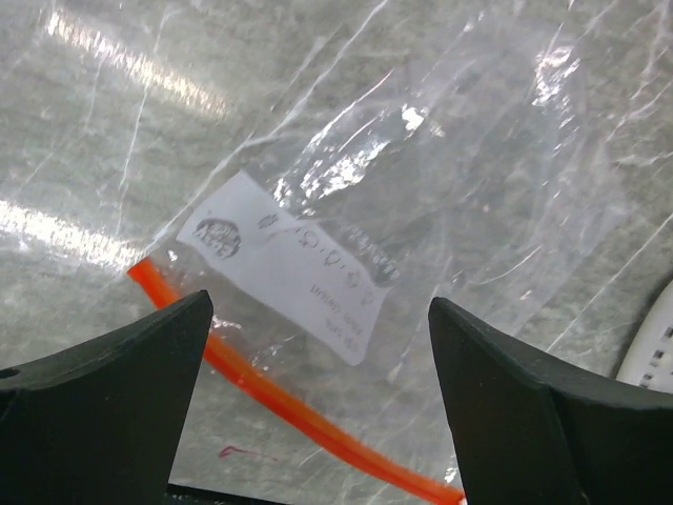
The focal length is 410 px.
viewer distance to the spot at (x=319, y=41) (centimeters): 23.9
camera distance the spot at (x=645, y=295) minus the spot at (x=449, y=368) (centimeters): 24.4
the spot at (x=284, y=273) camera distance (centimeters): 20.4
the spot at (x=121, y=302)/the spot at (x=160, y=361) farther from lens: spot at (x=121, y=302)
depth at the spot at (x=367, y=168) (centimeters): 26.4
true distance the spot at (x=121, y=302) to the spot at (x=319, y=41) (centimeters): 19.0
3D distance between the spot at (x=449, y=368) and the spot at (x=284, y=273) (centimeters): 10.2
